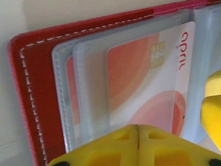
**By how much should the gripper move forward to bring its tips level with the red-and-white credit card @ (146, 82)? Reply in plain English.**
The along-axis distance from the fingertips to the red-and-white credit card @ (146, 82) works out to 0.015 m.

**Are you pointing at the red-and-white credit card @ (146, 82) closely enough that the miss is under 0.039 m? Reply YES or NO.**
YES

